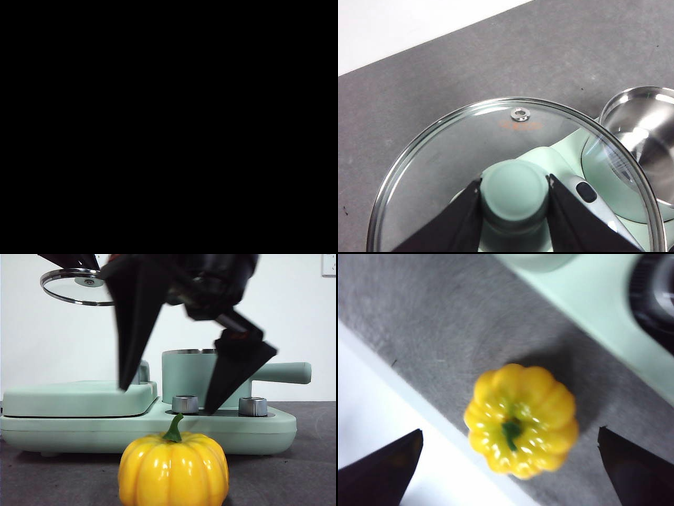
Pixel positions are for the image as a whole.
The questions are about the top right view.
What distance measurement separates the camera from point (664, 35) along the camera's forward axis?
58.2cm

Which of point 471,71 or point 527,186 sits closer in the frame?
point 527,186

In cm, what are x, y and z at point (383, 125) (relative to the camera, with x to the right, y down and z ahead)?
(-22.1, -0.2, 47.0)

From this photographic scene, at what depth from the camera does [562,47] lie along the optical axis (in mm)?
566

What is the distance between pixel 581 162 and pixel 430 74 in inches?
13.73

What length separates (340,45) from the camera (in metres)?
0.478

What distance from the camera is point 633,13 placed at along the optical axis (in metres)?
0.622

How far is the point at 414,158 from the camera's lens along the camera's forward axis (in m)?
0.156

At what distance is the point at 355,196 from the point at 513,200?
391mm

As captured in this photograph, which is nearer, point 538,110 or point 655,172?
point 538,110

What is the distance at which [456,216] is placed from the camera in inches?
3.39

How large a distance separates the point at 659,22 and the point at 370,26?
637 millimetres

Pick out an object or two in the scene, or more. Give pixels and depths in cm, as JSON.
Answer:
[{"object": "lid", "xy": [443, 157], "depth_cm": 15.9}]

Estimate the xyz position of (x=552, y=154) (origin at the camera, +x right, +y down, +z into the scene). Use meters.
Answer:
(0.062, 0.038, 0.336)

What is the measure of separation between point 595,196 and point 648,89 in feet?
0.533

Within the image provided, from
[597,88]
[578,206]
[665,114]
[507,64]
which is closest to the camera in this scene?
[578,206]

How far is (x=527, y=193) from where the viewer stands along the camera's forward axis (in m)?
0.102

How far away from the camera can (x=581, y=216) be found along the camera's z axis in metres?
0.082
